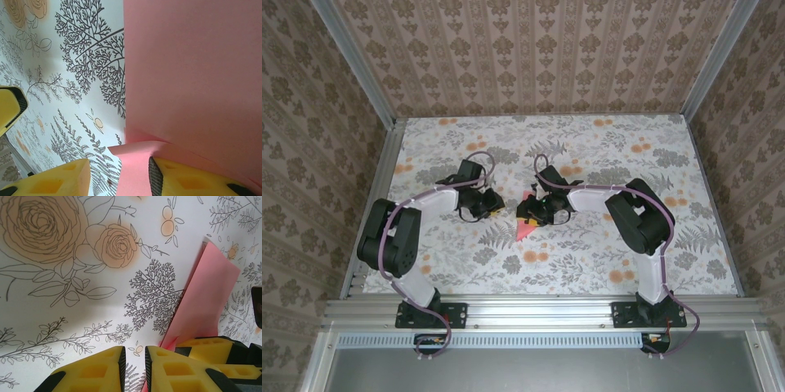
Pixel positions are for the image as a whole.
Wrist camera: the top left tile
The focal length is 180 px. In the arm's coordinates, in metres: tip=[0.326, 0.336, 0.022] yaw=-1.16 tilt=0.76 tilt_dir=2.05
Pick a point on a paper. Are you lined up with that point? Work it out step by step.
Paper: at (190, 58)
Where the gripper would land if it went straight down: (130, 157)
Error right in the image ≈ 0.022 m
Error up in the image ≈ 0.059 m
Image right, in the arm's axes = (cos(yaw), sin(yaw)) = (cos(-1.16), sin(-1.16)) = (0.399, -0.917)
Image up, in the arm's axes = (-sin(yaw), cos(yaw)) = (0.917, 0.399)
Move = error right · image right + error up · image up = 0.022 · (0.399, -0.917) + 0.059 · (0.917, 0.399) = (0.063, 0.003) m
Target = tip + move = (0.326, 0.336) + (0.063, 0.003) = (0.389, 0.339) m
Length of the move = √(0.063² + 0.003²) = 0.063 m
Lined up (within 0.02 m)? 0.063 ≥ 0.02, so no
